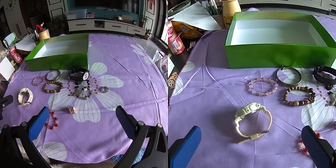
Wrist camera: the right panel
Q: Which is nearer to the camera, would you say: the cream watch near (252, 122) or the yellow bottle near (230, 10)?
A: The cream watch
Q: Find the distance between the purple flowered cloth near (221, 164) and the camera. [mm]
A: 174 mm
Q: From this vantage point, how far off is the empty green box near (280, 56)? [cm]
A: 26.4 cm
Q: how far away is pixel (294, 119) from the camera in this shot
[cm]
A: 21.8 cm
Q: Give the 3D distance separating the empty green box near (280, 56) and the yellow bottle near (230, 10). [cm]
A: 25.9 cm
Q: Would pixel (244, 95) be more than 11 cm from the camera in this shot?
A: Yes
